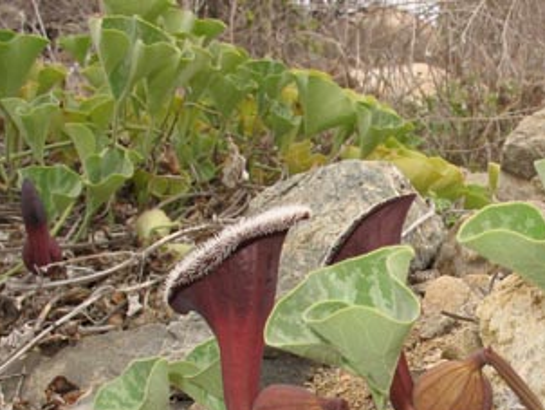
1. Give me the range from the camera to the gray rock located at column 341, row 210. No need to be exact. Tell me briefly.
Roughly 584mm.
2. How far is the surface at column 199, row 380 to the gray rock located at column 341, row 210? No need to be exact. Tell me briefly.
They're about 167mm apart.
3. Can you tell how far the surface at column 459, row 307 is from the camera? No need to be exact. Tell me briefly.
Roughly 531mm from the viewpoint.
